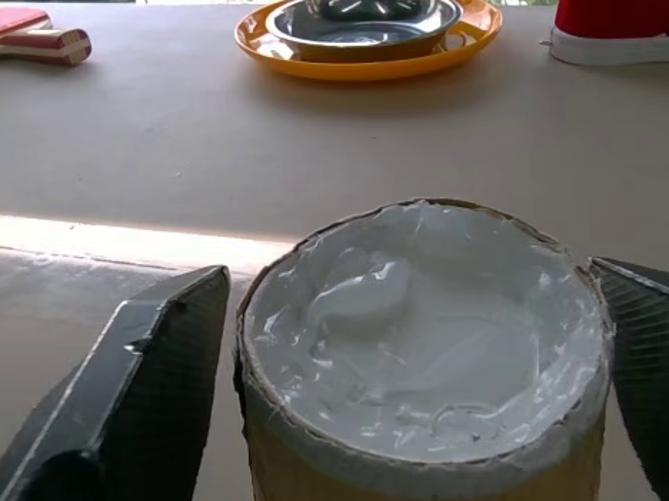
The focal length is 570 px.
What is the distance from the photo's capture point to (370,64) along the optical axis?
0.391 meters

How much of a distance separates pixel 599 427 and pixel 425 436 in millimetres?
25

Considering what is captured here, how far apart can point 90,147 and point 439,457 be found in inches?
13.83

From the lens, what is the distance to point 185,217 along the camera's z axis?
0.955 feet

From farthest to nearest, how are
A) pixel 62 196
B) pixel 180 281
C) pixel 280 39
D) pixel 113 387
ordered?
pixel 280 39 > pixel 62 196 > pixel 180 281 > pixel 113 387

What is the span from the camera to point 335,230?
93 mm

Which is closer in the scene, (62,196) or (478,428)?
(478,428)

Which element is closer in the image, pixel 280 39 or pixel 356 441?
pixel 356 441

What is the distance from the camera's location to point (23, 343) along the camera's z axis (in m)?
0.232

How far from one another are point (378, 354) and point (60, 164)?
0.325 m

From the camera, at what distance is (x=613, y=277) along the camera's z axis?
0.286ft

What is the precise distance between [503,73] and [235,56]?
8.93 inches

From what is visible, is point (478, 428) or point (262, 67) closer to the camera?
point (478, 428)

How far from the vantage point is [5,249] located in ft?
0.926

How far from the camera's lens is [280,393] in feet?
0.236

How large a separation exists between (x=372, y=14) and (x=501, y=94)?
16.3cm

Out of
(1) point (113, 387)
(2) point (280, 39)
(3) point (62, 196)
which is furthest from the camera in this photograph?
(2) point (280, 39)

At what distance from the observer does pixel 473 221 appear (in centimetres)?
9.0

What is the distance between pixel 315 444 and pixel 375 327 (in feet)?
0.065

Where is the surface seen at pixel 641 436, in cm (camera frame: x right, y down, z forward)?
(4.3, 2.6, 8.0)

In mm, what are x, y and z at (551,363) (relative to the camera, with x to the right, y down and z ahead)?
(28, 14, 73)

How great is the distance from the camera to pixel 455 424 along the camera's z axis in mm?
68

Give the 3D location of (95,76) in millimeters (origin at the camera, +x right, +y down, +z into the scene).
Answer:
(-200, -145, 474)
